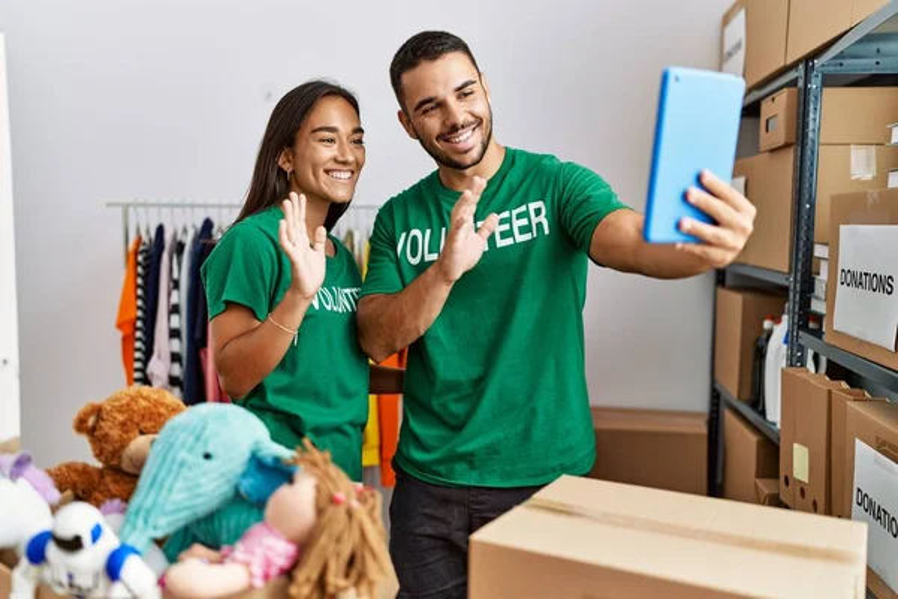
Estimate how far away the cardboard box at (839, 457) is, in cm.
152.7
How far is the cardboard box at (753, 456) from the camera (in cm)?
225.4
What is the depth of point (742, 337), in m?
2.320
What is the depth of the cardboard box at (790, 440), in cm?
177.3
